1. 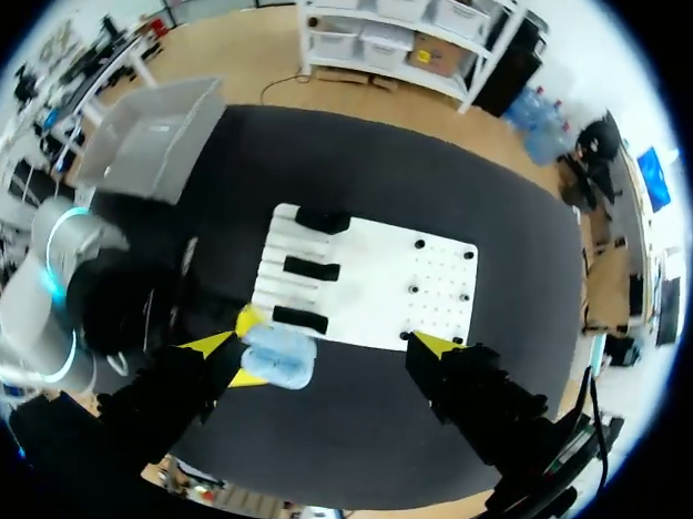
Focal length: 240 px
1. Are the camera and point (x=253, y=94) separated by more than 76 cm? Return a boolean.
True
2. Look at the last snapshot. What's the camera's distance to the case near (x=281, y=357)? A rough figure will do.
Roughly 14 cm from the viewpoint.
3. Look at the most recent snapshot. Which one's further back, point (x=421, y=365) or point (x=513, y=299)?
Point (x=513, y=299) is the more distant one.
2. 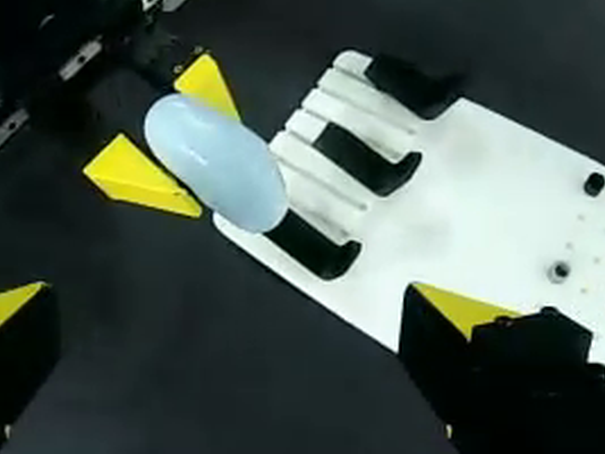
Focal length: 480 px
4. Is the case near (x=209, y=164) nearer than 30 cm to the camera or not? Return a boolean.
True
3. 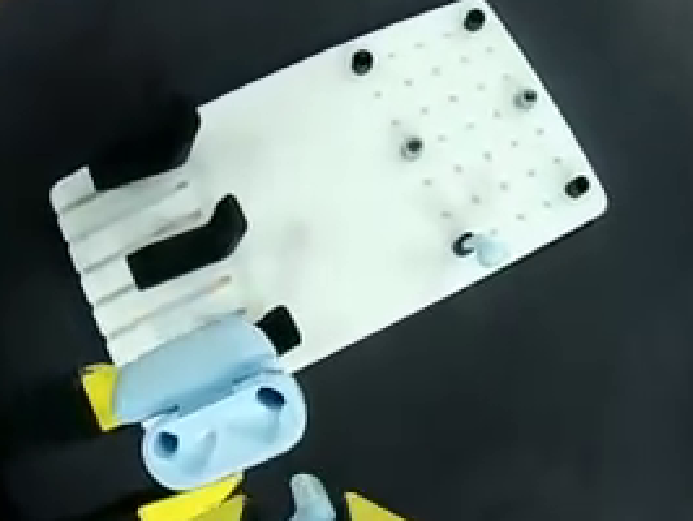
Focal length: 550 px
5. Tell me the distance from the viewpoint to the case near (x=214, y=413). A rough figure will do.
It's 15 cm away.
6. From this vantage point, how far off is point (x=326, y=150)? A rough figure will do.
Looks like 30 cm.
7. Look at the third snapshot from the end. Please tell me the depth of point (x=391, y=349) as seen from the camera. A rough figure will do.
Maybe 29 cm.
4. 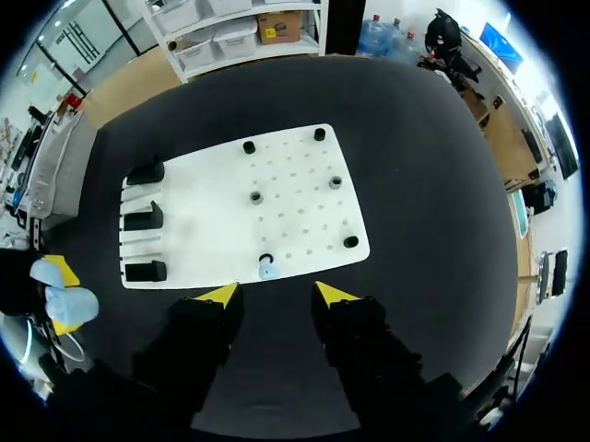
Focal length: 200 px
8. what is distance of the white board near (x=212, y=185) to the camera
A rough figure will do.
About 20 cm from the camera.
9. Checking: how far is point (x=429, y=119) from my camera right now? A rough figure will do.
Estimated at 22 cm.
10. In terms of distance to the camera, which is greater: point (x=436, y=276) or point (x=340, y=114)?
Point (x=340, y=114) is more distant.
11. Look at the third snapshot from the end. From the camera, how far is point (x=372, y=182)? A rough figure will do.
About 27 cm from the camera.
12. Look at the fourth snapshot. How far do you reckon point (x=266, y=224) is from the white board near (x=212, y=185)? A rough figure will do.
Looks like 7 cm.
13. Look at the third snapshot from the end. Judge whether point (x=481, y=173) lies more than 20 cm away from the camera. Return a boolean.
True
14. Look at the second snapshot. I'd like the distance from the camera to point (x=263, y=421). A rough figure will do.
That's 26 cm.
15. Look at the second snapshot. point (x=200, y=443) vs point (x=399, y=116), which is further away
I think point (x=399, y=116).
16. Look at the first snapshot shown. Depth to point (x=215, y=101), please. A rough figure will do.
Roughly 29 cm from the viewpoint.
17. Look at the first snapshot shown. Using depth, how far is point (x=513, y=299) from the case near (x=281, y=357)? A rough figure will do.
I get 36 cm.
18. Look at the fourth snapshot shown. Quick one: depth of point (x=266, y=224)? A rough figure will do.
It's roughly 19 cm from the lens.
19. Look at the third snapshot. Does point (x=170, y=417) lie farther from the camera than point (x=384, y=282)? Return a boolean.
False
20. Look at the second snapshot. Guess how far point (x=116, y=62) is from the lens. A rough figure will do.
Point (x=116, y=62) sits about 20 cm away.
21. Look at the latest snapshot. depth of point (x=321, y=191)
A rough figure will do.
It's 19 cm away.
